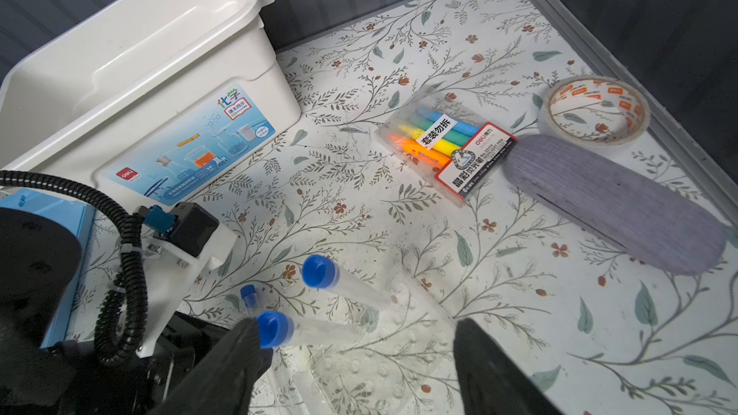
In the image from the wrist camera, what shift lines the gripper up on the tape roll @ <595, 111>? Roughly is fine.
right: 0.27 m, then up: 0.01 m

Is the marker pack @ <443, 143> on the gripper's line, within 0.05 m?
nope

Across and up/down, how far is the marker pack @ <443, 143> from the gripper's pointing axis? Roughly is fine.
right: 0.10 m, then down: 0.03 m

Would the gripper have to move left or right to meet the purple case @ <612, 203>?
right

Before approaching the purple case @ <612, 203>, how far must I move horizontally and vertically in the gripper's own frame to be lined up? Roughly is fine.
right: 0.22 m, then down: 0.04 m

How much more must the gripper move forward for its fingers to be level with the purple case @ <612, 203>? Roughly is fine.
about 0.13 m

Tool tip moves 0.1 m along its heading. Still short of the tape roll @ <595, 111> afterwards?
yep

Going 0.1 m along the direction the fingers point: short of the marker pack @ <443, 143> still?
yep

